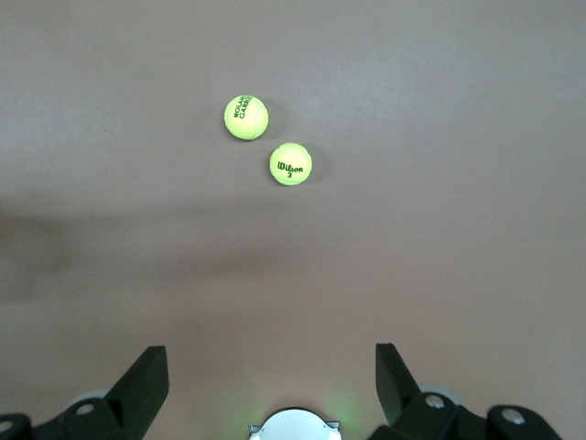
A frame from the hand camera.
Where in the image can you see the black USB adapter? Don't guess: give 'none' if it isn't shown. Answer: none
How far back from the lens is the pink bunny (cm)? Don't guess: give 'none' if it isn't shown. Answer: none
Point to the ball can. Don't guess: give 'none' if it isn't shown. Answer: none
Give a pixel on the Wilson ball, and its distance along the optical axis in cm. Don't guess: give 'none' if it isn't shown. Answer: column 290, row 165, 54.8cm
